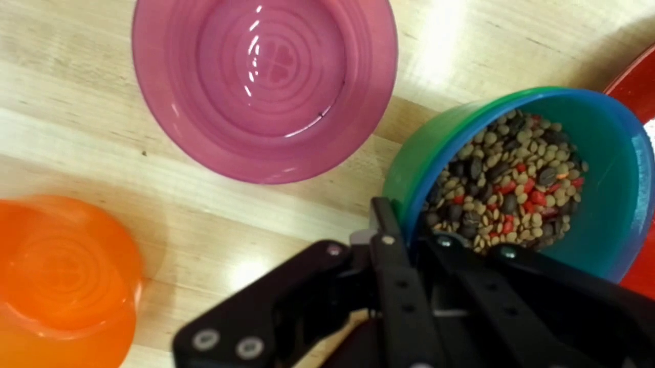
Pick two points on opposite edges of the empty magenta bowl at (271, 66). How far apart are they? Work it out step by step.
Real span ≈ 14.1 cm
Edges: (142, 92), (391, 92)
Apparent span = 391 − 142 = 249 px
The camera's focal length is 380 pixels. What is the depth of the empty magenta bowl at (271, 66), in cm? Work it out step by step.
Depth = focal length × real span / apparent span = 380 × 14.1 / 249 = 21.5 cm
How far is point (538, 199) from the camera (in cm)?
20.5
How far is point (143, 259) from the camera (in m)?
0.241
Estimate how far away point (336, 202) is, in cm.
24.4
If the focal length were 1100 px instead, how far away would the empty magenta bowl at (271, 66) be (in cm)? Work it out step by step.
Depth = focal length × real span / apparent span = 1100 × 14.1 / 249 = 62.3 cm
